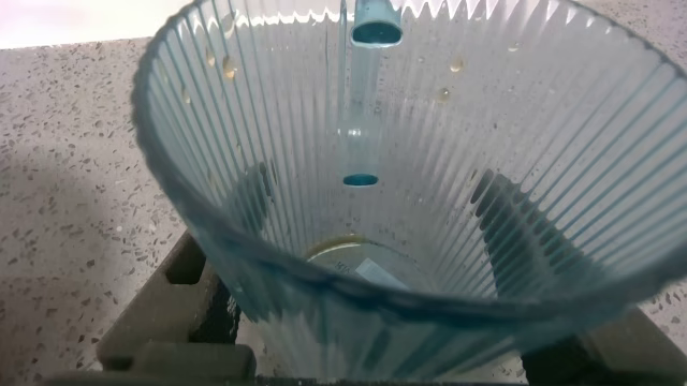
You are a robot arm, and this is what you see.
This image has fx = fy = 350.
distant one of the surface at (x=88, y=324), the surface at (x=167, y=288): the surface at (x=88, y=324)
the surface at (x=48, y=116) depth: 17.8 cm
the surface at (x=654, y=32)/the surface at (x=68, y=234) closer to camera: the surface at (x=68, y=234)
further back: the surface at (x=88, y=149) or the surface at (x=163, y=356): the surface at (x=88, y=149)
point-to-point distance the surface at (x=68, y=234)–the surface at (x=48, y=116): 7.3 cm
